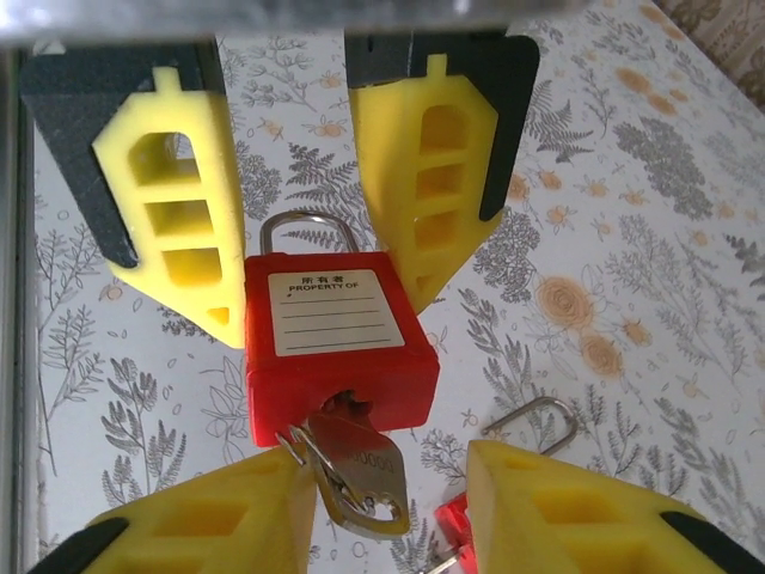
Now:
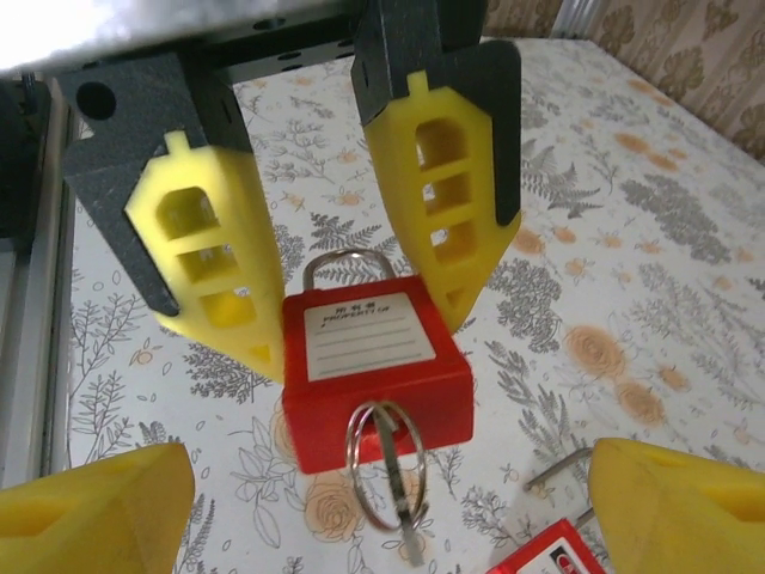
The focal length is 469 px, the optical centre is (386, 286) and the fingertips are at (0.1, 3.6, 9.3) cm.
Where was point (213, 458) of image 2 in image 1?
[184, 395]
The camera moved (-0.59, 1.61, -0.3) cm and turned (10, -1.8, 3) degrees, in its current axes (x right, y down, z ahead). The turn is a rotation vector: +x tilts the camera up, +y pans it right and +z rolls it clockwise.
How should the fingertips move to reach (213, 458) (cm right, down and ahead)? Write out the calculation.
Same point in image 1: (184, 395)
Lens distortion: small
Without the rotation = (184, 395) rotated by (-10, 1.8, -3) degrees = (198, 495)
Shift in y = 495 − 458 = 37 px
Pixels from centre = 495 − 286 = 209 px
Depth = (focal length × move down − pixels from centre × move ahead) ÷ shift = (469 × 1.61 − 209 × (-0.3)) ÷ 37 = (755.09 − (-62.7)) ÷ 37 = 817.79 ÷ 37 = 22.1 cm
Right of the camera = (x − centre x) × depth ÷ focal length = (213 − 386) × 22.1 ÷ 469 = -8.2 cm
Down from the camera = (y − centre y) × depth ÷ focal length = (458 − 286) × 22.1 ÷ 469 = 8.1 cm
Offset = (right, down, depth) − fingertips = (-8.2, 8.1, 22.1) − (0.1, 3.6, 9.3) = (-8.3, 4.5, 12.8) cm
If I closed now, would that point be between the fingertips? no
